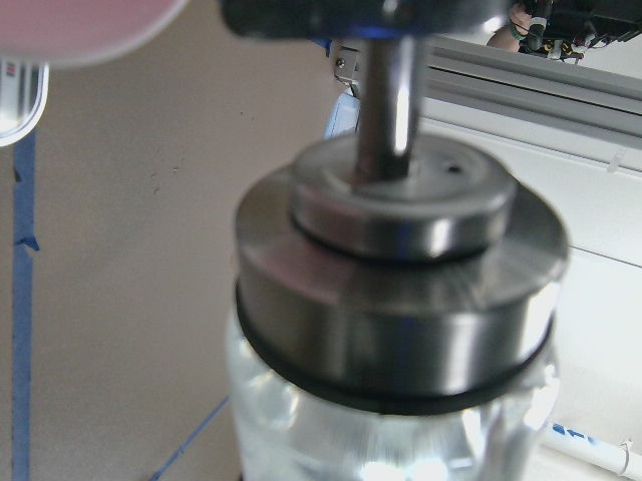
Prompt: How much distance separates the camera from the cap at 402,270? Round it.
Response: The distance from the camera to the cap at 402,270 is 0.21 m.

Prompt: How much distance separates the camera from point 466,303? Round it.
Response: The distance from the camera to point 466,303 is 0.21 m.

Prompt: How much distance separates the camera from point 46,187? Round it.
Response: The distance from the camera to point 46,187 is 0.21 m.

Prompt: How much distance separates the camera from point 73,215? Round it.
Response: The distance from the camera to point 73,215 is 0.23 m.

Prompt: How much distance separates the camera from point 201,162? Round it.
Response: The distance from the camera to point 201,162 is 0.32 m.

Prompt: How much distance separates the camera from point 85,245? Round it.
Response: The distance from the camera to point 85,245 is 0.24 m.

